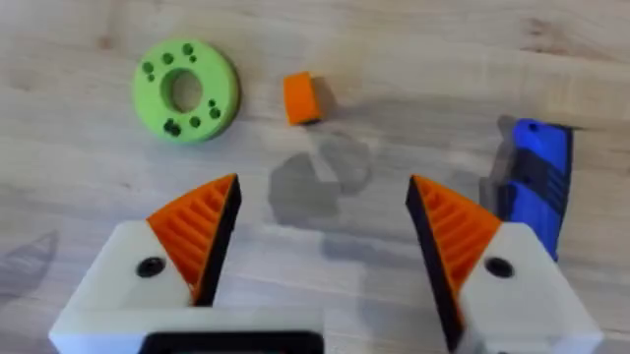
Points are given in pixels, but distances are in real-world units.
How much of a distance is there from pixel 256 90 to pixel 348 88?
84mm

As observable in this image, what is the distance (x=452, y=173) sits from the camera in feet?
1.060

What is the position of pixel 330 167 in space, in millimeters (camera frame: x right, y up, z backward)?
(10, 4, -330)

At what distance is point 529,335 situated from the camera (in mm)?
97

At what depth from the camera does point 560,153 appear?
11.05 inches

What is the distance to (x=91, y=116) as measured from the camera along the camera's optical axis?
13.33 inches

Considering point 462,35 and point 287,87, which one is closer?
point 287,87

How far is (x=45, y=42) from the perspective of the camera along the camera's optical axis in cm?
33.5

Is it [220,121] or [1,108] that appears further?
[1,108]

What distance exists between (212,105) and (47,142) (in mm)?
170

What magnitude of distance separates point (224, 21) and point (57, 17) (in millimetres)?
158

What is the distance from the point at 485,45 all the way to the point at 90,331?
33.4cm

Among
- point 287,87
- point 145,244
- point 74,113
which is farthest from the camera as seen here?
point 74,113

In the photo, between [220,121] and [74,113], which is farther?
[74,113]

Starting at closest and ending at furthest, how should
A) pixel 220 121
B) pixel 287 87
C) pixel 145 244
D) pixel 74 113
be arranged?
pixel 145 244 → pixel 287 87 → pixel 220 121 → pixel 74 113

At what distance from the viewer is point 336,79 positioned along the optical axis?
1.056ft

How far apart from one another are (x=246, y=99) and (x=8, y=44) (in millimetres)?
232

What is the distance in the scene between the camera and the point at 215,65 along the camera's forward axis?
30.7cm

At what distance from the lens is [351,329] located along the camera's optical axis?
345mm

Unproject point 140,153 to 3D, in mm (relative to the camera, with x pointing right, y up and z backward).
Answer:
(-169, 17, -339)

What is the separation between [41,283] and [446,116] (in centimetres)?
42.4

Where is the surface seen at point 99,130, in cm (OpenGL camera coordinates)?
(-20.7, 3.9, -33.9)

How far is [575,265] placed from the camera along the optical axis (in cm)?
32.5
